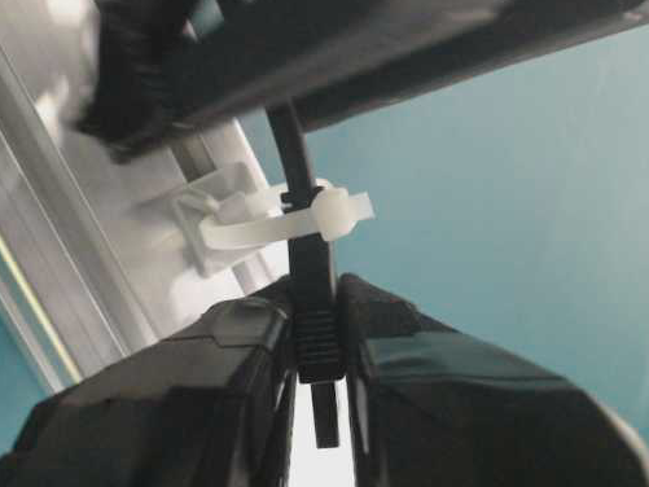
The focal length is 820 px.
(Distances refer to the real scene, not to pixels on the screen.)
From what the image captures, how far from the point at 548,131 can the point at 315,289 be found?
161 mm

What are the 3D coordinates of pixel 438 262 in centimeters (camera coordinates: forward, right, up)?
(24.8, 3.4, -0.6)

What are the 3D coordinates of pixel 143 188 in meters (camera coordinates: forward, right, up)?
(0.163, -0.036, 0.011)

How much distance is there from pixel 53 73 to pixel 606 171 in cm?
21.1

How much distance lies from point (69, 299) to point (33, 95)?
3.8 cm

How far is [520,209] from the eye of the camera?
10.69 inches

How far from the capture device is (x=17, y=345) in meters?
0.173

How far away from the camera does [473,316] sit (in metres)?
0.254

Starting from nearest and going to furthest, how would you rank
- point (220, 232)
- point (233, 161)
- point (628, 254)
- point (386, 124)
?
point (220, 232), point (233, 161), point (386, 124), point (628, 254)

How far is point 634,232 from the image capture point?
1.001 feet

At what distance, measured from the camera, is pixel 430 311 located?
0.801 ft

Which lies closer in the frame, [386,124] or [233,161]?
[233,161]

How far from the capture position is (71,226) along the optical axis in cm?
15.5

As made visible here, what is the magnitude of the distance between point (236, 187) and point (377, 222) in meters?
0.080

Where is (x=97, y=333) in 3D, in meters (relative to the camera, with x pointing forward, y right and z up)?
(0.156, -0.043, -0.017)

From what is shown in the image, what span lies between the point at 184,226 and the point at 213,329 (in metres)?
0.056

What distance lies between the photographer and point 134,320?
6.29 inches

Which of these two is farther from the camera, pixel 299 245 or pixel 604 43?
pixel 604 43

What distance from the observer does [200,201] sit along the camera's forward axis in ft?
0.525

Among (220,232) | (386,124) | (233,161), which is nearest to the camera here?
(220,232)

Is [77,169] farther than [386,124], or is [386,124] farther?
[386,124]

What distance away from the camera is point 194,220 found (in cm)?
16.2

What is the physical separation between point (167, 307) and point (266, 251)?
1.10 inches
